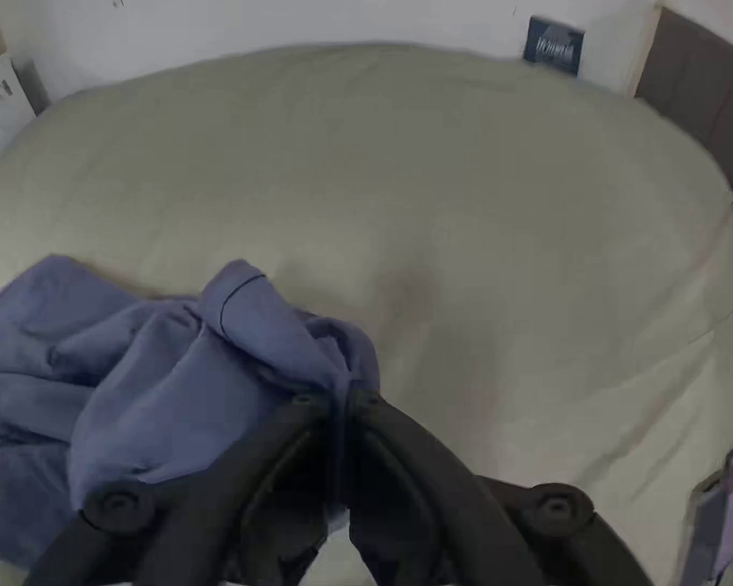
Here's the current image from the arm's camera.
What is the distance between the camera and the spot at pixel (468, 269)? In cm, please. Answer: Close to 23.4 centimeters.
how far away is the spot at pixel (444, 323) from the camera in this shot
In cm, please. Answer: It's 21.3 centimeters away.
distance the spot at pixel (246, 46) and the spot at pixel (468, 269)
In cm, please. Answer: The distance is about 84.4 centimeters.
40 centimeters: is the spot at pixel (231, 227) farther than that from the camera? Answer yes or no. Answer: no
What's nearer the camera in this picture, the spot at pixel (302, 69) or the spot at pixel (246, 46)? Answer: It looks like the spot at pixel (302, 69) is nearer.
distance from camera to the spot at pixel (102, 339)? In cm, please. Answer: 15.9 centimeters, roughly.
